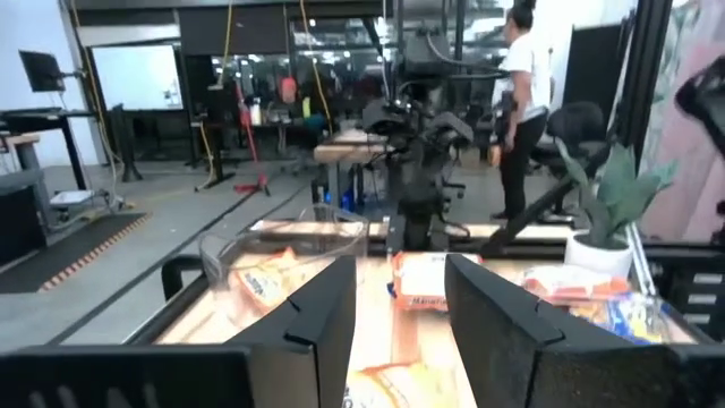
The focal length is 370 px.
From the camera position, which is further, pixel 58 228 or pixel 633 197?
pixel 58 228

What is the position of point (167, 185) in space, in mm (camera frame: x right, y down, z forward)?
(-2495, -283, 4577)

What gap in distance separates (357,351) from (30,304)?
2.585m

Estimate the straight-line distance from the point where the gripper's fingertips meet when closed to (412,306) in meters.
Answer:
0.443

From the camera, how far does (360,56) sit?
14.618ft

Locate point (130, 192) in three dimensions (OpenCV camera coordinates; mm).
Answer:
(-2802, -187, 4337)

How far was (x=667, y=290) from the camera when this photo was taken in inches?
27.70

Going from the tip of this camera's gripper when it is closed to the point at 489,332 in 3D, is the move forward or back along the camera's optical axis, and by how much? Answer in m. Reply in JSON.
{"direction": "back", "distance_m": 0.034}

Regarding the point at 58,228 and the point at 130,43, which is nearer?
the point at 58,228

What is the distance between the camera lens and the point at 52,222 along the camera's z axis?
3108mm

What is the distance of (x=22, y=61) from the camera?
2965 millimetres

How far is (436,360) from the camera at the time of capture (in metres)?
0.467

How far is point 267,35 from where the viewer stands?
4432mm

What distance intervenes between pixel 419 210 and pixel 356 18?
4412 millimetres

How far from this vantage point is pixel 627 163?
539mm

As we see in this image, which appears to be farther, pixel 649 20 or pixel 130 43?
pixel 130 43

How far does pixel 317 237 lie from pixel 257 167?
14.305 ft

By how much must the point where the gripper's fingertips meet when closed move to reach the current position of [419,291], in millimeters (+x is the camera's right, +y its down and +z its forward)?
(68, 102, 422)

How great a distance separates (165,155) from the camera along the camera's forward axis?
200.99 inches

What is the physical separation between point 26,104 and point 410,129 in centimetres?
423.1

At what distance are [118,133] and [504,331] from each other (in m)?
5.429

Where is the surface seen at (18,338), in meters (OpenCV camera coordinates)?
(-1.769, 0.664, 1.853)

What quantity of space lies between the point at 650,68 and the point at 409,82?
0.406 meters

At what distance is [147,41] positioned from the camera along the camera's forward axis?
4630 mm

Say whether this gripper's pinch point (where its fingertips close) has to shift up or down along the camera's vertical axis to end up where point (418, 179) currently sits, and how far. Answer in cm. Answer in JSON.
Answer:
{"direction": "up", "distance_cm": 6.2}

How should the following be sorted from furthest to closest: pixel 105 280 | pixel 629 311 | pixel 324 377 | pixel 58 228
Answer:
pixel 58 228
pixel 105 280
pixel 629 311
pixel 324 377

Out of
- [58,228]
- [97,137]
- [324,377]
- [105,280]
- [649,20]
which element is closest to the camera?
[324,377]
